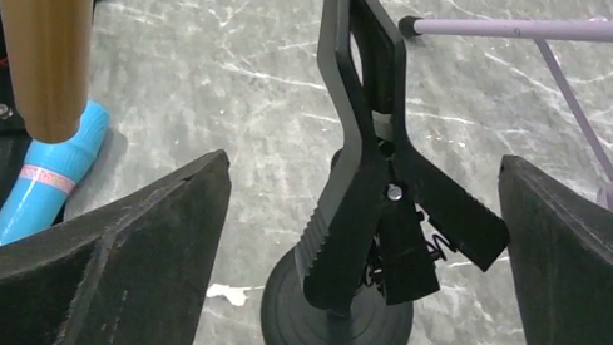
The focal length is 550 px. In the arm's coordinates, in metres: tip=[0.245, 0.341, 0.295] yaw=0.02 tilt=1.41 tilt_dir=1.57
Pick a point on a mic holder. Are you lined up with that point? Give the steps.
Mic holder: at (347, 281)
Spot straight below the gripper: (361, 168)
Gap right in the picture ≈ -0.004 m
Gap up in the picture ≈ -0.031 m
Picture right, in the arm's axes = (cos(yaw), sin(yaw)) = (cos(0.02), sin(0.02)) = (1.000, 0.020)
Picture up, in the arm's axes = (-sin(yaw), cos(yaw)) = (-0.020, 1.000)
Move = gap right · picture right + gap up · picture up = -0.004 · (1.000, 0.020) + (-0.031) · (-0.020, 1.000) = (-0.003, -0.031) m
Goal = tip + move = (0.245, 0.341) + (-0.003, -0.031) = (0.242, 0.310) m
Distance to move = √((-0.003)² + (-0.031)²) = 0.031 m
Lined up (within 0.02 m)? 0.031 ≥ 0.02, so no
